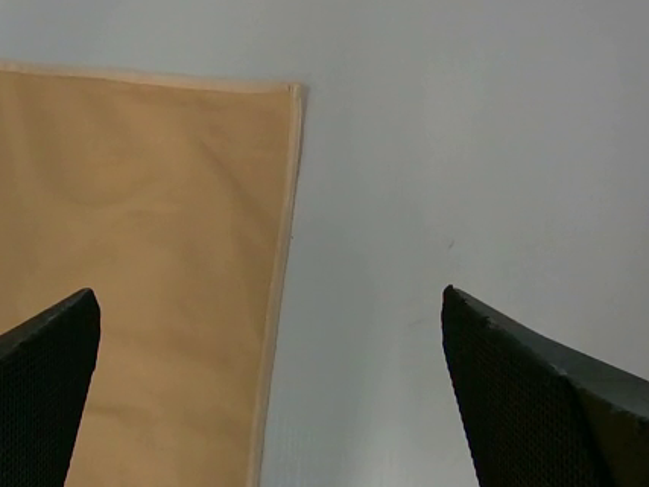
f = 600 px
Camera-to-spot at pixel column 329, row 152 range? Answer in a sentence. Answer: The spot at pixel column 329, row 152 sits about 404 mm away.
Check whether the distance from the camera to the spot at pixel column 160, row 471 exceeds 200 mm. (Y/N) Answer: Y
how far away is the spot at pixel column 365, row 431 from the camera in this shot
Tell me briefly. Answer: Looks like 359 mm.
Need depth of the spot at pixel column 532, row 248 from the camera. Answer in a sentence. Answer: The camera is 388 mm from the spot at pixel column 532, row 248.
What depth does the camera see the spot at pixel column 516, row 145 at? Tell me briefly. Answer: 405 mm.
